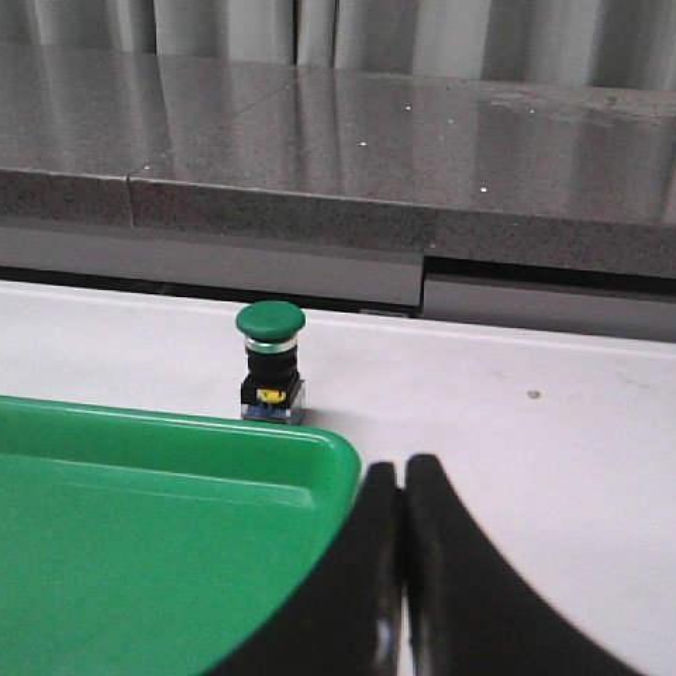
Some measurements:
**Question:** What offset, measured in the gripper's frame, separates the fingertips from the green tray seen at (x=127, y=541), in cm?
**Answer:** 13.3 centimetres to the left, 14.4 centimetres down and 17.7 centimetres forward in the gripper frame.

